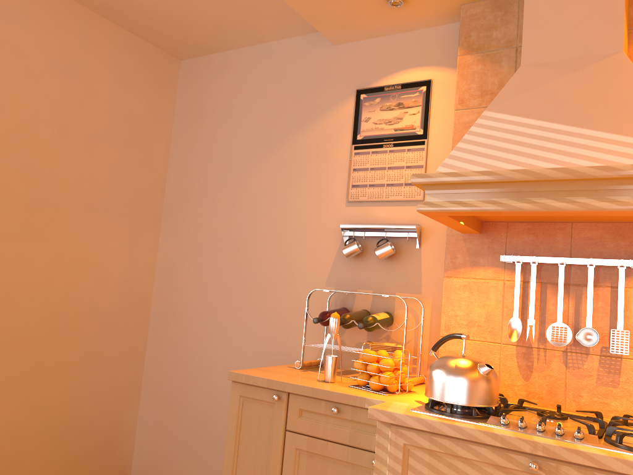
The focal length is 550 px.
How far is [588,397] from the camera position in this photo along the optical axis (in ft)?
6.64

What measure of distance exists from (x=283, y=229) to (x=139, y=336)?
47.2 inches

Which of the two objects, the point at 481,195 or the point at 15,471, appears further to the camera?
the point at 15,471

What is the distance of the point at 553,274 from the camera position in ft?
7.04

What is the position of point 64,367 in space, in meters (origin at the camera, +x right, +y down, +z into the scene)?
(-1.37, 0.71, 2.99)

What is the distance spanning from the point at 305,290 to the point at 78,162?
4.73 feet

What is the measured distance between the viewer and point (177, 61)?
3637 mm

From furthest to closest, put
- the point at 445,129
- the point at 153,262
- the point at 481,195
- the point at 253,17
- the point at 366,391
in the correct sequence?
the point at 153,262 > the point at 253,17 > the point at 445,129 > the point at 366,391 > the point at 481,195

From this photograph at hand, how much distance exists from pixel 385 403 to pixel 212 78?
7.93 feet

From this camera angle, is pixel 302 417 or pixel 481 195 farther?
pixel 302 417

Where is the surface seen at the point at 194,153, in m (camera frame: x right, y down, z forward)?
(-0.77, -0.54, 3.48)

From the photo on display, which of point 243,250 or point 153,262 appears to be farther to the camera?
point 153,262

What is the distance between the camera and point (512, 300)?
7.25 feet

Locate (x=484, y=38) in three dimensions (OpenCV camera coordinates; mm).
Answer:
(744, -881, 2422)

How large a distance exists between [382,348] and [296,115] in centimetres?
143

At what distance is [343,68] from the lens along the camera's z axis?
2.97 m

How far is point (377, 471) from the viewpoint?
1.80 m

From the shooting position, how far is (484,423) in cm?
167

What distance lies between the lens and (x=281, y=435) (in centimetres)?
216

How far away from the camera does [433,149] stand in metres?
2.64

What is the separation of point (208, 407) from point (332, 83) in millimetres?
1958

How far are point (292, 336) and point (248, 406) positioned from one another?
0.68m

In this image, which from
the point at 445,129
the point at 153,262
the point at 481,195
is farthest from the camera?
the point at 153,262
